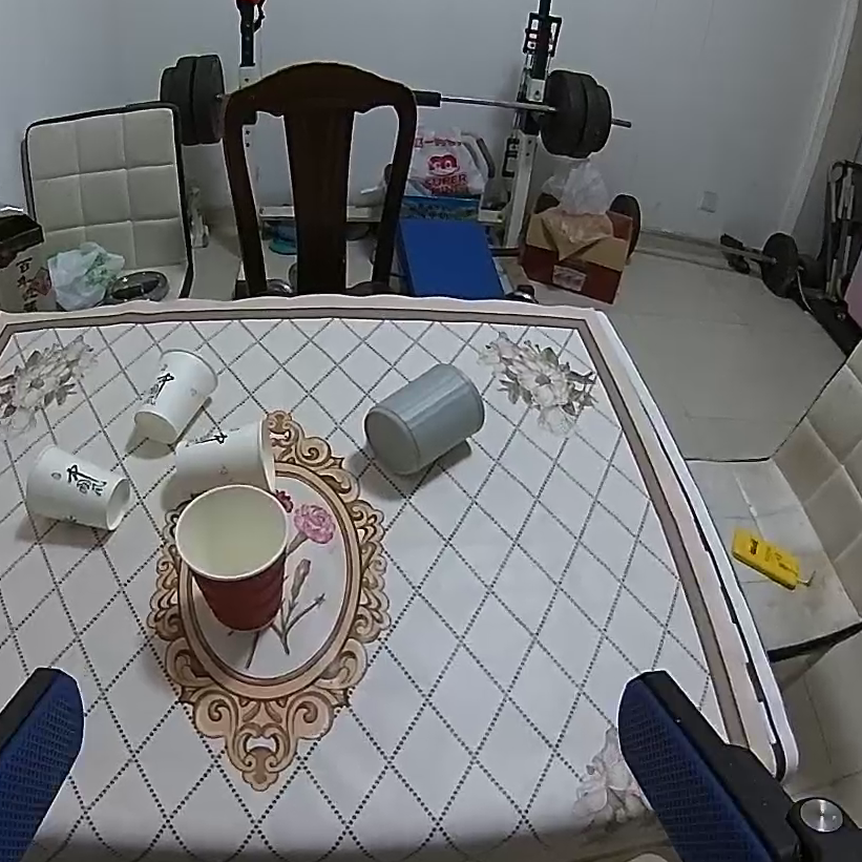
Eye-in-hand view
If something were placed exactly halfway between the red paper cup located at (239, 556) and the grey cup located at (423, 418), would it appear to the right of the red paper cup located at (239, 556)?
=> yes
Cropping steadily from the left border, which object starts losing pixels first: the grey cup located at (423, 418) or the red paper cup located at (239, 556)?
=> the red paper cup
Reading the image from its top edge downward, does the grey cup located at (423, 418) come before the red paper cup located at (239, 556)?
=> yes
